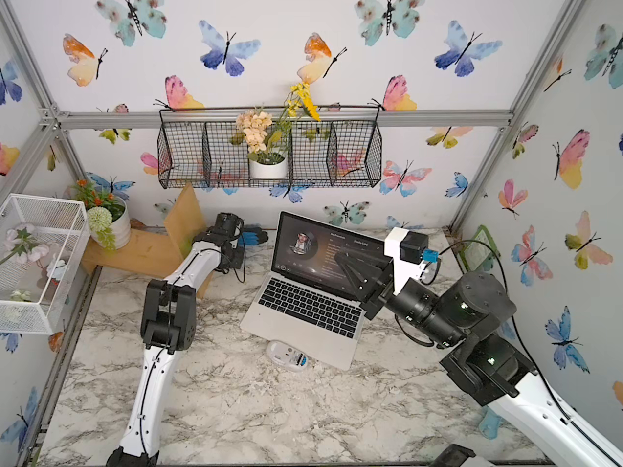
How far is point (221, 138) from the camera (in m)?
0.980
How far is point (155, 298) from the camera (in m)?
0.697
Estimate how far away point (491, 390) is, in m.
0.464
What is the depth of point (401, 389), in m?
0.892
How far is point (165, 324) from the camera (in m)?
0.702
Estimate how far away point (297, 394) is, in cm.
88.8
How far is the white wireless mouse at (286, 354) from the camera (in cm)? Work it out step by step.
Actual span: about 10.8 cm
Opposite edges: (266, 346), (307, 362)
Apparent span = sqrt((307 - 266)^2 + (362 - 346)^2) = 44 px
Focal length: about 370 px
Depth = focal length * actual span / apparent span = 370 * 10.8 / 44 = 90.8 cm
